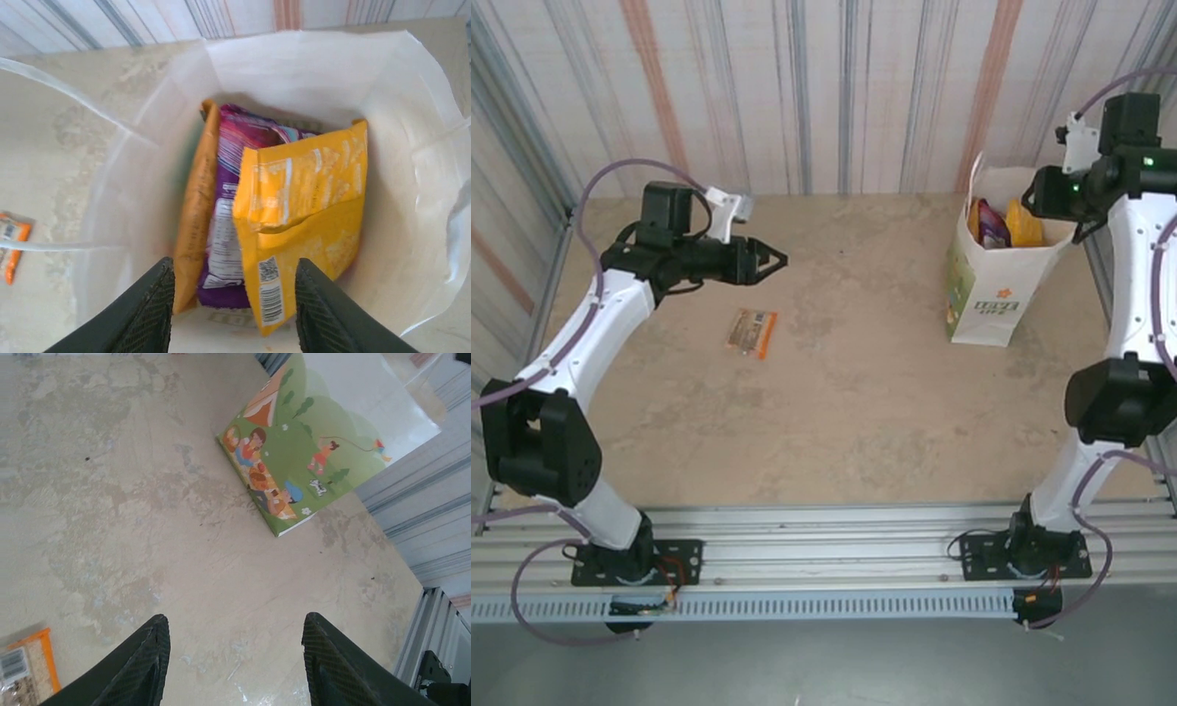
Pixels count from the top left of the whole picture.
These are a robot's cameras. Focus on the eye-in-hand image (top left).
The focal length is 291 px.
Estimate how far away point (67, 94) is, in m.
0.531
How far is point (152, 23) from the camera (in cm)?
46.4
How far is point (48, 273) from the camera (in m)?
0.459
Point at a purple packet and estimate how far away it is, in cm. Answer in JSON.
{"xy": [224, 236], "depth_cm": 22.2}
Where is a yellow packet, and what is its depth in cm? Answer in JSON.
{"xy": [309, 199], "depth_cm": 19.6}
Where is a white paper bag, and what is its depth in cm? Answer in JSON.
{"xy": [309, 67], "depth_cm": 19.2}
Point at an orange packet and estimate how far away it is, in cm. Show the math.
Pixel: (193, 221)
Edges: (183, 205), (212, 210)
Span in the image = √((212 − 183)² + (210 − 205)²) = 29 px
Real span ≈ 2.3 cm
Depth = focal length × real span / span in the image = 291 × 2.3 / 29 = 23.1 cm
